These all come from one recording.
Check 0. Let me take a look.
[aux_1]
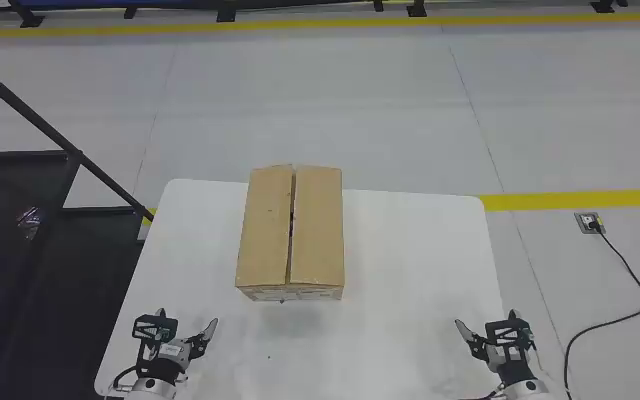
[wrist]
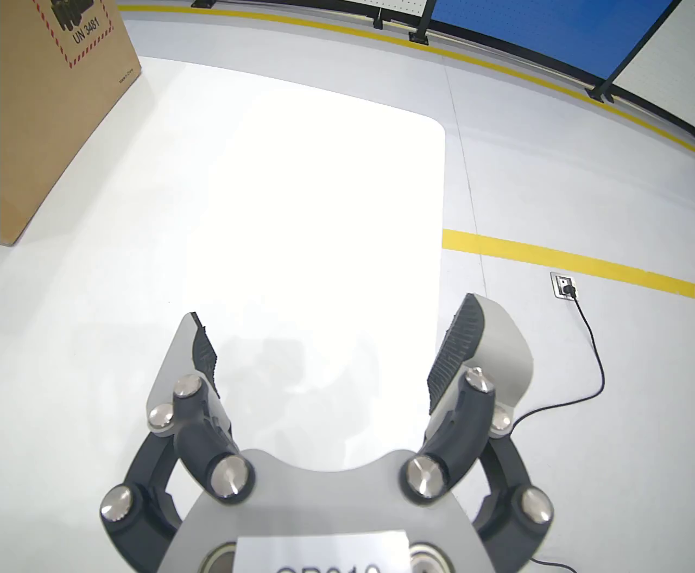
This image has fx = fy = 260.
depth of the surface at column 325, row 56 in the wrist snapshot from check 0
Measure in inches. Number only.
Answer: 59.0
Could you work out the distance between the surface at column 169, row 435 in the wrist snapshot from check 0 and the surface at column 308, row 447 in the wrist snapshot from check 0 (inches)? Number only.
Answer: 5.5
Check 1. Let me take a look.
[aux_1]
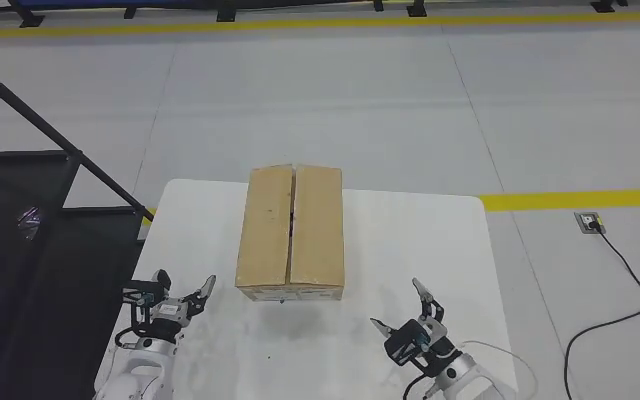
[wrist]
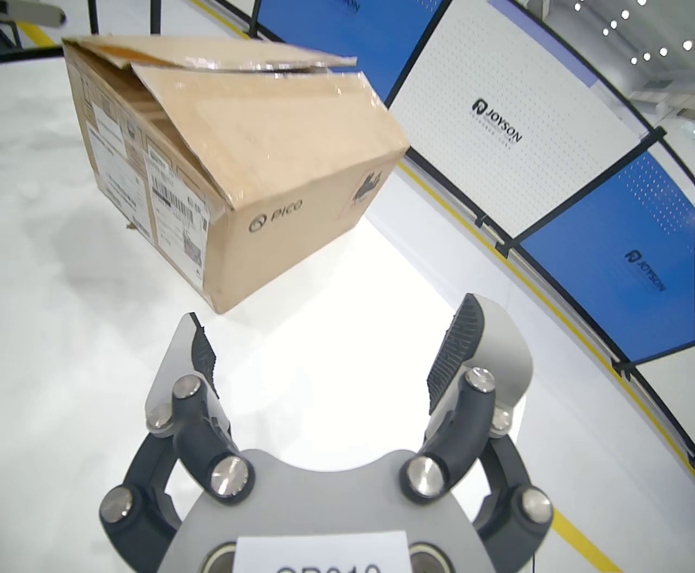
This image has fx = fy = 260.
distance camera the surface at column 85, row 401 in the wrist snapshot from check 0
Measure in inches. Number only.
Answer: 7.5
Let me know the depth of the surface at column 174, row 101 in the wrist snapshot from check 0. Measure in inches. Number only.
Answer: 13.0
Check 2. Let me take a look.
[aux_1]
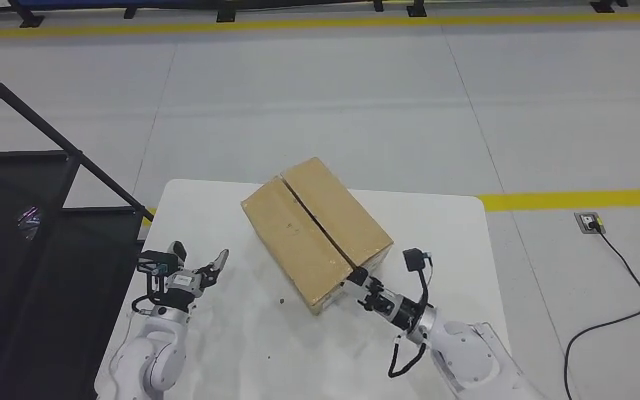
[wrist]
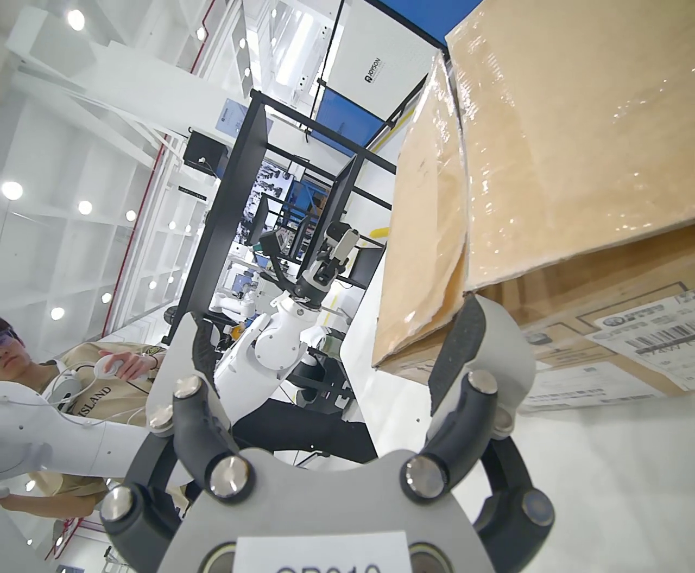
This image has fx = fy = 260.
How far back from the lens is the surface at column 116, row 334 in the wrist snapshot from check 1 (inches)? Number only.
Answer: 10.1
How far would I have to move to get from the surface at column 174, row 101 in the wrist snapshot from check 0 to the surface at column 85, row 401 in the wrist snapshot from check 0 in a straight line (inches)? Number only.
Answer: 13.9
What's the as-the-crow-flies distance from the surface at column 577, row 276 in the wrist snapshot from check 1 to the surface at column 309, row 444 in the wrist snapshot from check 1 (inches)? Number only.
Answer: 100.6
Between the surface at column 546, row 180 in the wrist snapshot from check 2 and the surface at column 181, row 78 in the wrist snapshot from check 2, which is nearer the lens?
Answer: surface at column 546, row 180 in the wrist snapshot from check 2
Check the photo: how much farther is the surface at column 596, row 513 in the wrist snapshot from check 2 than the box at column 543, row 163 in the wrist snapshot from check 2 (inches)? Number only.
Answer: 2.0
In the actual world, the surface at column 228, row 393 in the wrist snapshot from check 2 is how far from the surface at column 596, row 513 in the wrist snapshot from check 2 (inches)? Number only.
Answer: 18.6
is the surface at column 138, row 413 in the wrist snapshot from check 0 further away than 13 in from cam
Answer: No
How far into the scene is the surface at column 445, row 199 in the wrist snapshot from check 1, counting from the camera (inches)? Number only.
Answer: 85.9
